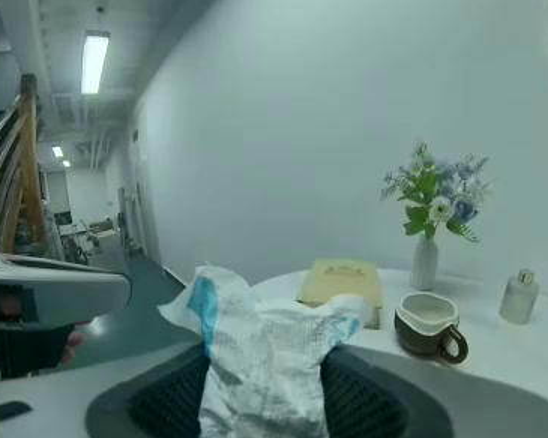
> For my depth test, please say which of the spot at pixel (104, 153) and the spot at pixel (144, 219) is the farther object.
the spot at pixel (104, 153)
> Depth reading at the spot at pixel (98, 119)?
approximately 2.91 metres
> What distance is there between the spot at pixel (195, 159) and the spot at pixel (269, 413)?
approximately 1.58 metres
> Quick one: depth of the spot at pixel (227, 183)?
approximately 1.23 metres
> does the spot at pixel (228, 218) exceed 0.8 metres in distance from the camera
(yes/no)
yes
> So how far away from us is the spot at pixel (195, 159) in this picture?
approximately 1.48 metres
